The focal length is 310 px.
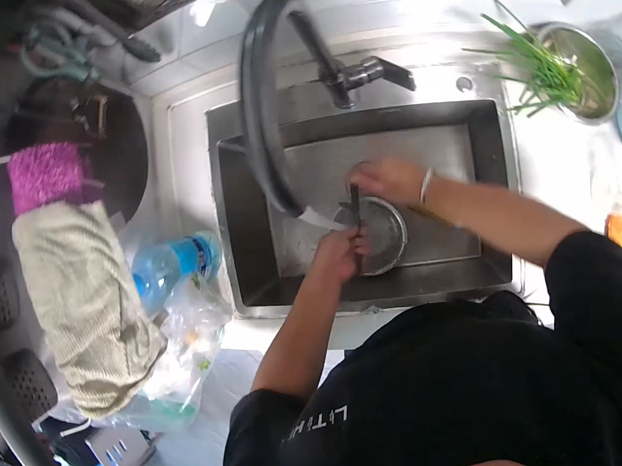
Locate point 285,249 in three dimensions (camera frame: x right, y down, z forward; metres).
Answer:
(-0.069, 0.044, 0.814)

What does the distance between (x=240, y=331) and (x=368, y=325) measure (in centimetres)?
29.6

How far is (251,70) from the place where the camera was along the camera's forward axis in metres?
0.165

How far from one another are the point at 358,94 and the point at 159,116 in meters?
0.434

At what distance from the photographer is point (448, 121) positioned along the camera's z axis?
653 millimetres

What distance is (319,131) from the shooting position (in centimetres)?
71.9

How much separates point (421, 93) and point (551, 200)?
314 mm

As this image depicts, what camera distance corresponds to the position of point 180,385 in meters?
0.500

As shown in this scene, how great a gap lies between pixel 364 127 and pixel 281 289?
0.469 m

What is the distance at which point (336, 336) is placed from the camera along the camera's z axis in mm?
571

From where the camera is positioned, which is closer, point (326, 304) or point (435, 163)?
point (326, 304)

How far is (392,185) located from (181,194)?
17.95 inches

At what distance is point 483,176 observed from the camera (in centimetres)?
66.4

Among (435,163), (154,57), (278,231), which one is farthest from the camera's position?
(278,231)

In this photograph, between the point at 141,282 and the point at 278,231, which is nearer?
the point at 141,282

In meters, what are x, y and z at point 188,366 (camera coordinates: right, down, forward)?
(-0.240, 0.252, 0.516)

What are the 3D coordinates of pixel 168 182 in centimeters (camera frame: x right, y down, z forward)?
(-32.1, -11.2, 63.2)

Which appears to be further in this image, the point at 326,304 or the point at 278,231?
the point at 278,231

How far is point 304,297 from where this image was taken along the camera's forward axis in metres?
0.467

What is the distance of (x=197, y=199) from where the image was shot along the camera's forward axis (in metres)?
0.630

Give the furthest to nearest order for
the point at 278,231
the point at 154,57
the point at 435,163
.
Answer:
the point at 278,231
the point at 435,163
the point at 154,57

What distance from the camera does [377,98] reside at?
0.516 metres

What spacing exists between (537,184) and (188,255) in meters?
0.651
